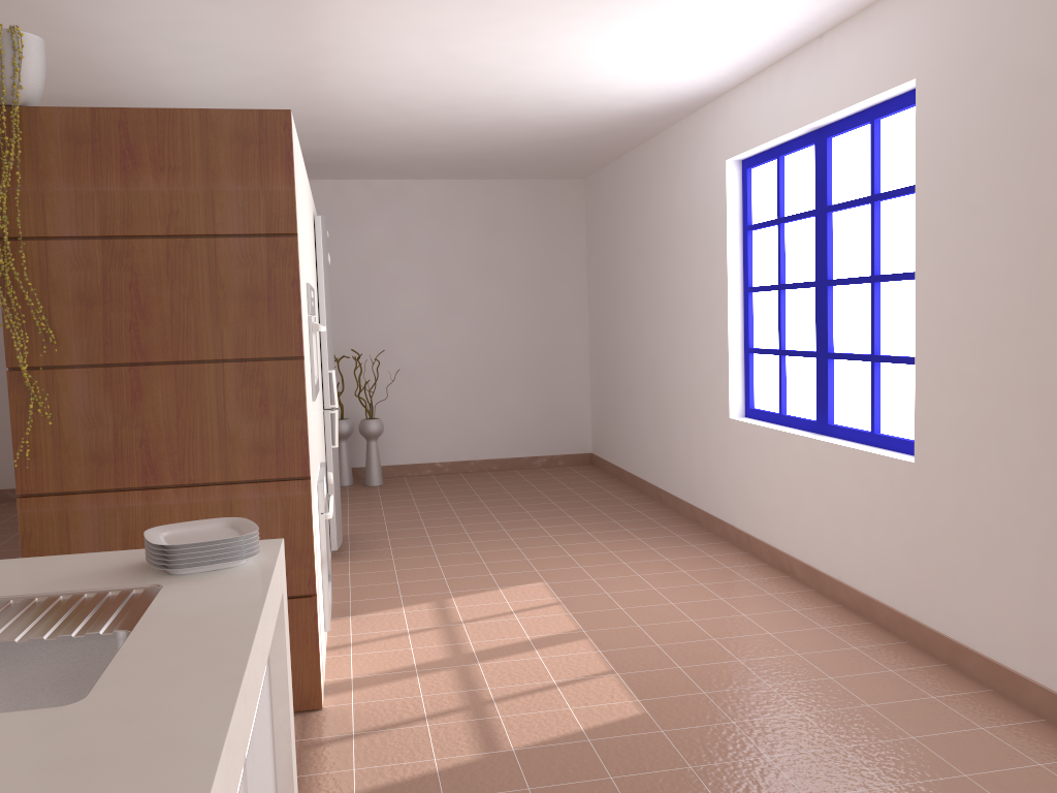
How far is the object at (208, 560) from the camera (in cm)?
198.7
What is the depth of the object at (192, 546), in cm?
198.5
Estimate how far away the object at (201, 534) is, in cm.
198.4
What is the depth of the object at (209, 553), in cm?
198.6
